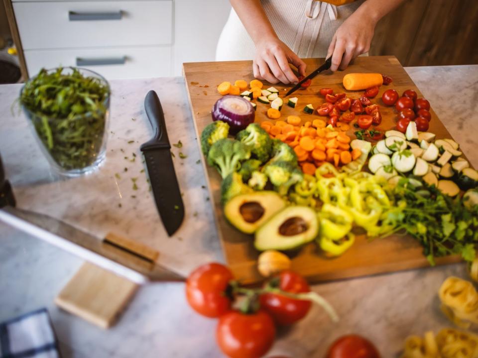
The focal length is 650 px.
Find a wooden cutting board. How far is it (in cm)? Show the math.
Location: (310, 253)
Endpoints: (240, 62), (372, 273)
Size in pixels = √((372 − 240)² + (273 − 62)²) = 249 px
Real size ≈ 40.1 cm
Depth = focal length × real size / size in pixels = 650 × 40.1 / 249 = 104.7 cm
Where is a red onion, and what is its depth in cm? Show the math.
Location: (233, 112)
Endpoints: (213, 106), (253, 119)
Size in pixels = √((253 − 213)² + (119 − 106)²) = 42 px
Real size ≈ 7.5 cm
Depth = focal length × real size / size in pixels = 650 × 7.5 / 42 = 116.1 cm
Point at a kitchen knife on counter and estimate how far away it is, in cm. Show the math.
Location: (162, 168)
Endpoints: (149, 91), (173, 233)
Size in pixels = √((173 − 149)² + (233 − 91)²) = 144 px
Real size ≈ 24.4 cm
Depth = focal length × real size / size in pixels = 650 × 24.4 / 144 = 110.1 cm
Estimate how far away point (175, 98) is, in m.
1.291
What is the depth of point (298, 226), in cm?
98.5
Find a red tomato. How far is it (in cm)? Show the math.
Location: (209, 290)
Endpoints: (207, 316), (211, 263)
Size in pixels = √((211 − 207)² + (316 − 263)²) = 53 px
Real size ≈ 7.4 cm
Depth = focal length × real size / size in pixels = 650 × 7.4 / 53 = 90.8 cm
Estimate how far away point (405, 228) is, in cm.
105.1
